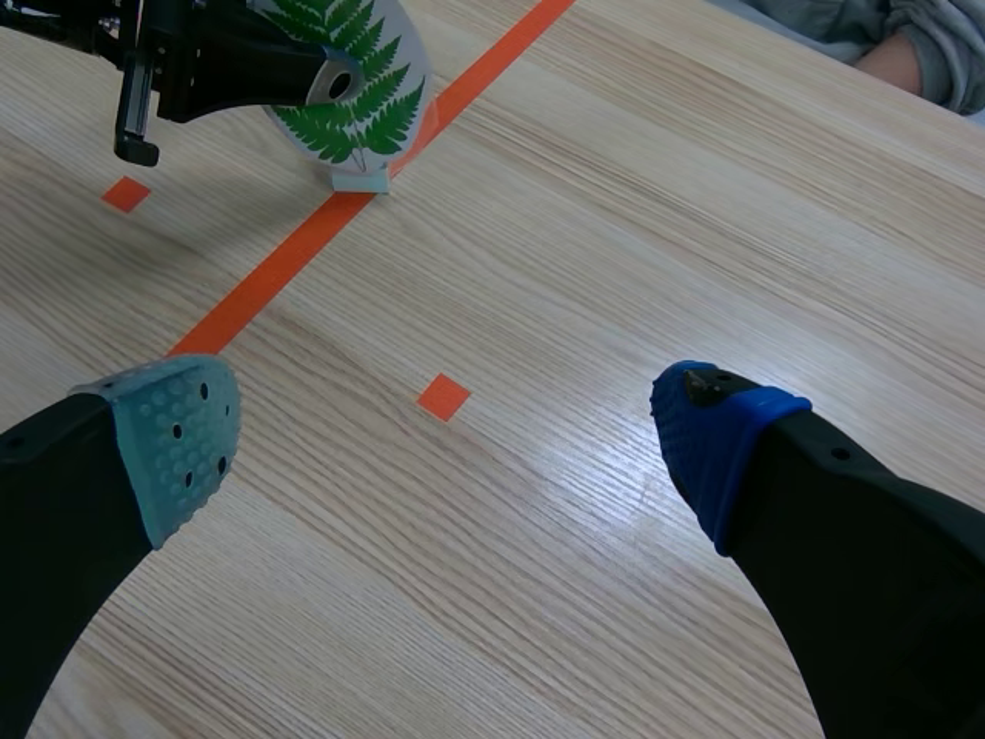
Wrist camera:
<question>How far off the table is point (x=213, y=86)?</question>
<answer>9.8 cm</answer>
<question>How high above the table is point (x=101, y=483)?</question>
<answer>19.5 cm</answer>
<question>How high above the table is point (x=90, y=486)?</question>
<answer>19.7 cm</answer>
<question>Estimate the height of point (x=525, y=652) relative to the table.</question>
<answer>0.0 cm</answer>
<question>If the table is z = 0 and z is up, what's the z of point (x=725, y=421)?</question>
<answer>19.8 cm</answer>
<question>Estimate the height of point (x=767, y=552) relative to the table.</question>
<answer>19.4 cm</answer>
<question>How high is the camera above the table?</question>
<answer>28.5 cm</answer>
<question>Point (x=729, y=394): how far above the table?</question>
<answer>20.0 cm</answer>
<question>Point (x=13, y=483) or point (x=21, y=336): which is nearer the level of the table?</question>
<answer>Point (x=21, y=336)</answer>
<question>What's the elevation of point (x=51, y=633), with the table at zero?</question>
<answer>19.3 cm</answer>
